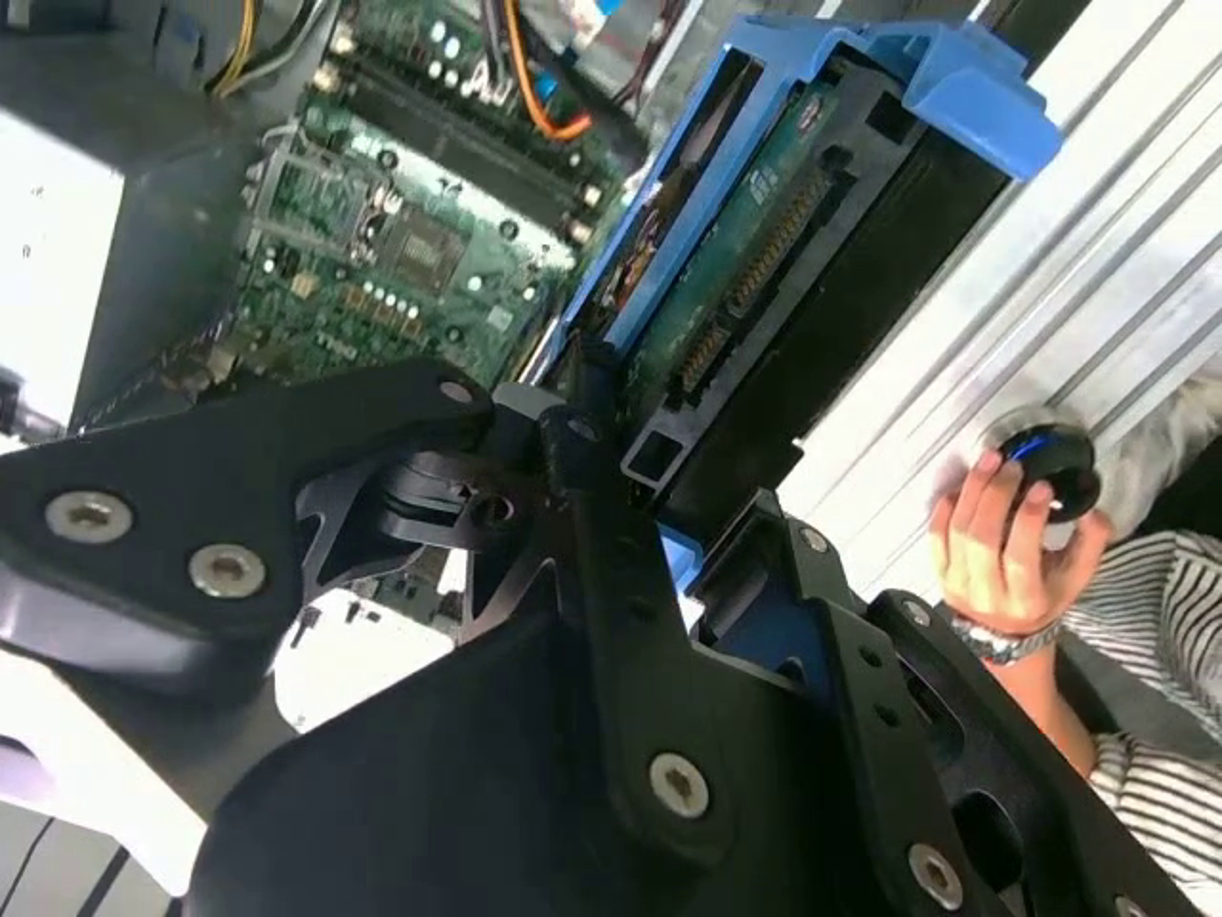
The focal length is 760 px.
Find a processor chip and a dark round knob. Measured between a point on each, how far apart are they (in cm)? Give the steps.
Processor chip: at (422, 249), depth ≈ 43.8 cm
Dark round knob: at (1054, 453), depth ≈ 46.1 cm
Difference in the image plane ≈ 39.9 cm
Depth difference = 46.1 - 43.8 = 2.3 cm
Total distance = √(difference in the image plane² + depth difference²) = √(39.9² + 2.3²) = 40.0 cm
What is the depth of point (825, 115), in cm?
11.1
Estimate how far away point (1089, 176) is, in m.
0.417
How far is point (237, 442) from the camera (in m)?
0.081
